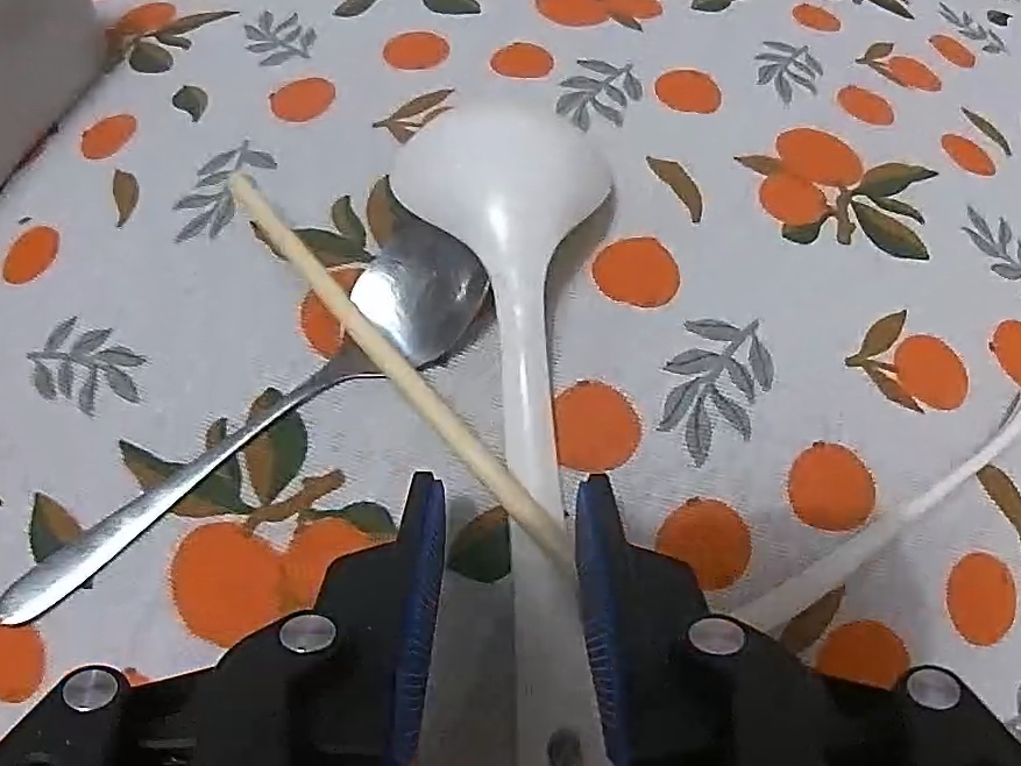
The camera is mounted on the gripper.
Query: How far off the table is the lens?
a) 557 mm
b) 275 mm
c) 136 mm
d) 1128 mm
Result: c)
